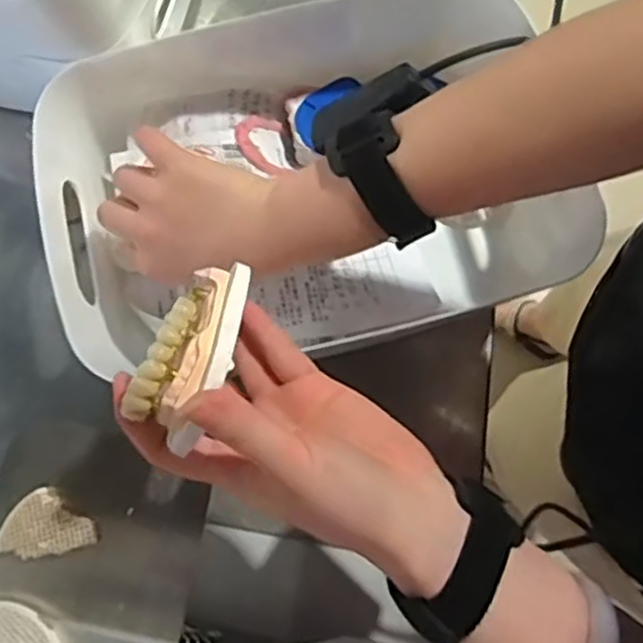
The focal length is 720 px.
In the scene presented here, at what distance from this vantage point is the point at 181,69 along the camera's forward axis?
45.0 centimetres

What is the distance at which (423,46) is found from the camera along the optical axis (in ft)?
1.507

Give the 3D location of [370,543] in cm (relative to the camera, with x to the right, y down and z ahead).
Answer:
(1.8, 8.3, 30.6)

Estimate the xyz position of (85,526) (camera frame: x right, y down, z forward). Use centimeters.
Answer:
(-12.0, 9.8, 38.6)

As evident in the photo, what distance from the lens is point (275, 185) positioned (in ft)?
1.181

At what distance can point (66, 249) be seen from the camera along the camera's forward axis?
0.414 m

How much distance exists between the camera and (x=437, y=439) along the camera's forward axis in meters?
0.907

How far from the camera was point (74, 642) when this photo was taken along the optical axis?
1.253 ft

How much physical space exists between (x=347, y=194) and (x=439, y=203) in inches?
1.72

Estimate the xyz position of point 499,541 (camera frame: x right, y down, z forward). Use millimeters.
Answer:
(74, 88, 330)

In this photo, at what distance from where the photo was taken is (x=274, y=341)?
34.1 cm

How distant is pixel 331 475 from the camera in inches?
11.71

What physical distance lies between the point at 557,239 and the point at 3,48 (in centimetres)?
36.8

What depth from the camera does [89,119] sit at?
1.501 feet
